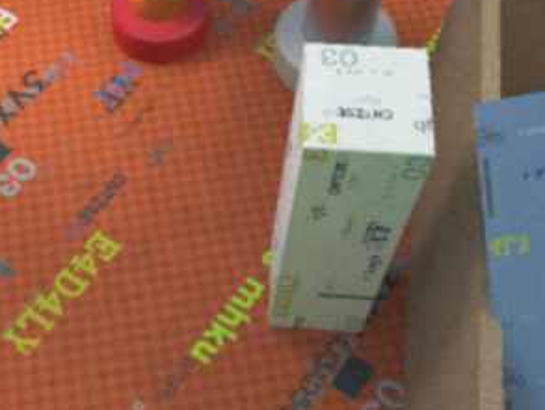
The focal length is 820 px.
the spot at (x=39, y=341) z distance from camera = 570 millimeters
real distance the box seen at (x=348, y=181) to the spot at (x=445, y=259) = 106 millimeters
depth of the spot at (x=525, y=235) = 418 millimeters
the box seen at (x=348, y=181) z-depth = 449 millimeters
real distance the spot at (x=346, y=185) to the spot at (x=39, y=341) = 261 millimeters
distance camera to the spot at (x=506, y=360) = 416 millimeters
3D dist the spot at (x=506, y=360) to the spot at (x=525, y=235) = 62 millimeters
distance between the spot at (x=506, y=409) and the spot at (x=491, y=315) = 47 millimeters
